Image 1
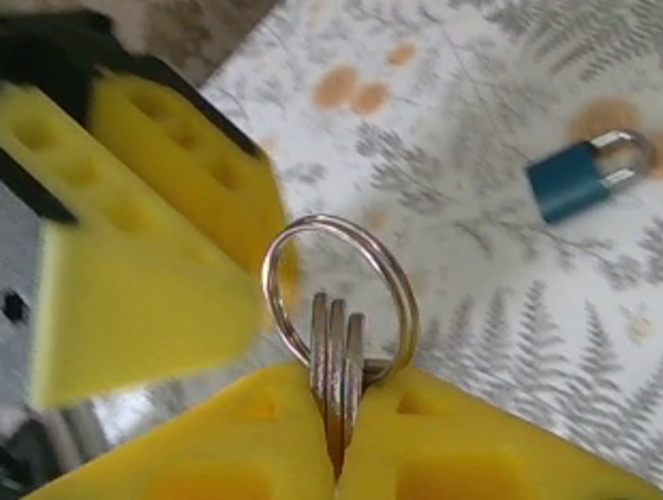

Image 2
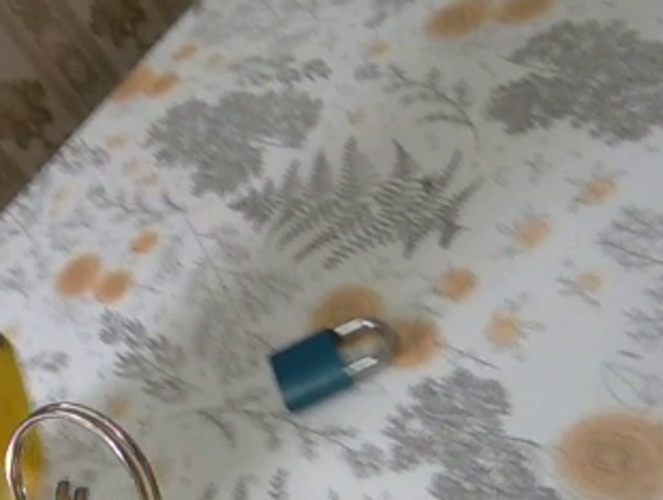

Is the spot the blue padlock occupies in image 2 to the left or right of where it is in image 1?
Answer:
Left
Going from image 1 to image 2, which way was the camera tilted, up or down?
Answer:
Up
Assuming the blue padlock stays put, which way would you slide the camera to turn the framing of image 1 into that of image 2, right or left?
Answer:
Right
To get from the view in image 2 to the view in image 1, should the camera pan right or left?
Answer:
Left
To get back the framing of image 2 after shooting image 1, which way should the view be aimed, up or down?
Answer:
Up
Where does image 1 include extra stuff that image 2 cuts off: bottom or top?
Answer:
Bottom
